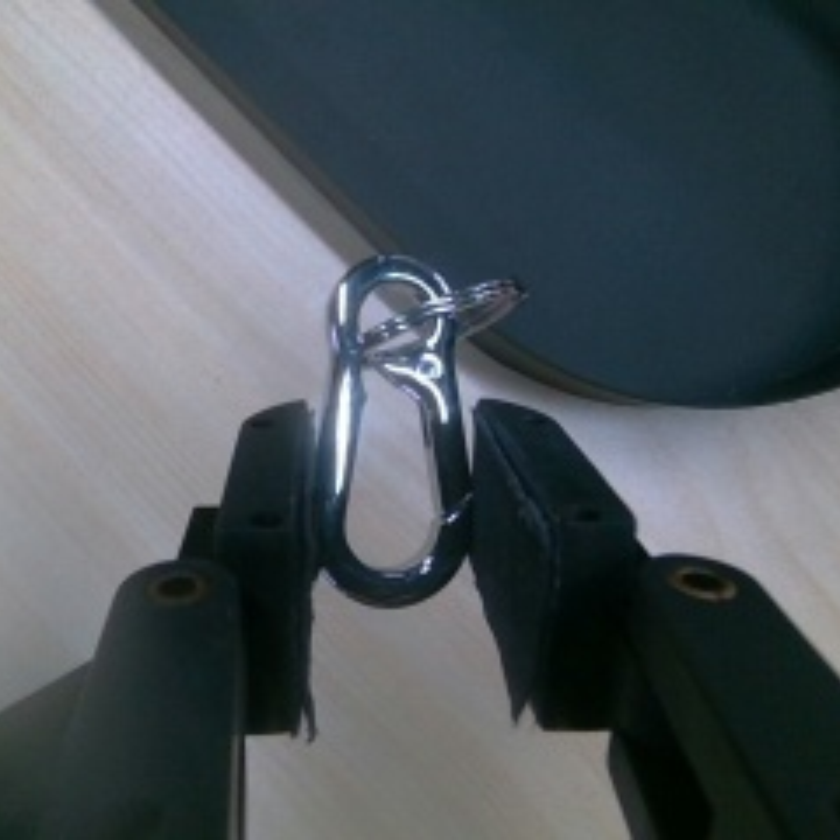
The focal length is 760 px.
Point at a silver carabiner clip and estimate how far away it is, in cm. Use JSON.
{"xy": [453, 313], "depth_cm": 11.0}
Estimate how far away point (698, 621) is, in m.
0.07
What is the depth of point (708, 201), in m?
0.18
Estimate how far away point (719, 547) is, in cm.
18.4
